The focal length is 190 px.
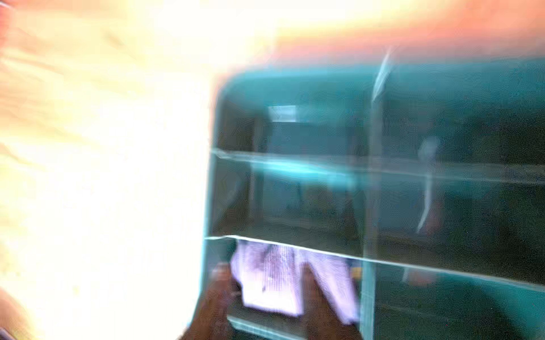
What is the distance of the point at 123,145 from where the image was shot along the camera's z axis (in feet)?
0.90

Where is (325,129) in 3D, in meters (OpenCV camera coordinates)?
(0.065, -0.036, 0.206)

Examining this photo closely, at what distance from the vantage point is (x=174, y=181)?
0.25 metres

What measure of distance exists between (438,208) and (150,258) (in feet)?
1.08

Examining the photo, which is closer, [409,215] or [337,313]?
[337,313]

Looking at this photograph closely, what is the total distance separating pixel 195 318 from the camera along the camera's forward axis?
63 millimetres

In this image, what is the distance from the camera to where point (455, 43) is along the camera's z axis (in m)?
0.18

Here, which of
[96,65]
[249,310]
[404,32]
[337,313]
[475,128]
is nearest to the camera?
[337,313]

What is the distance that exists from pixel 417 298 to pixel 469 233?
0.237 feet

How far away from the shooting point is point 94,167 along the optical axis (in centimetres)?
28.6

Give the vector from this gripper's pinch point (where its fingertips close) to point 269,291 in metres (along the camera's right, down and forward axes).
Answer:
(0.004, 0.043, 0.056)

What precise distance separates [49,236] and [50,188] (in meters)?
0.07

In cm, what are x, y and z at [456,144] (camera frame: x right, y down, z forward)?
(17.7, -1.7, 17.7)

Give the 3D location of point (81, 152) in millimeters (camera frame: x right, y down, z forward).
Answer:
(-284, -18, 294)

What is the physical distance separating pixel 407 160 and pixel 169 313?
31.8 centimetres

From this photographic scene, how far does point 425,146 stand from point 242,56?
0.722ft

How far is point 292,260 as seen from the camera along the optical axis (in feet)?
0.50

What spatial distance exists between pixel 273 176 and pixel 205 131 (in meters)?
0.10

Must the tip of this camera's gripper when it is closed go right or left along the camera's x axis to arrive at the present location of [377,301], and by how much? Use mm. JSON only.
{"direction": "right", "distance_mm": 109}

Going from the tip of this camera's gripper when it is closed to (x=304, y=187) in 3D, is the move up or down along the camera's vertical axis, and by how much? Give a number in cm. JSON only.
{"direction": "up", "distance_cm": 2.7}

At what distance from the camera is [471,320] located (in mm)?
166

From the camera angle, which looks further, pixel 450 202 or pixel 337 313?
pixel 450 202

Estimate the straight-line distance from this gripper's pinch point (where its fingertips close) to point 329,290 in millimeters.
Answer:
86

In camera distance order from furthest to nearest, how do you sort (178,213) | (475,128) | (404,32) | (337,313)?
(178,213) → (404,32) → (475,128) → (337,313)

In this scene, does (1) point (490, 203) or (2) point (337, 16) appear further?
(2) point (337, 16)

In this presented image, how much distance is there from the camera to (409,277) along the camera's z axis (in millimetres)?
179

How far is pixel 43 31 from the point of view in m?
0.34
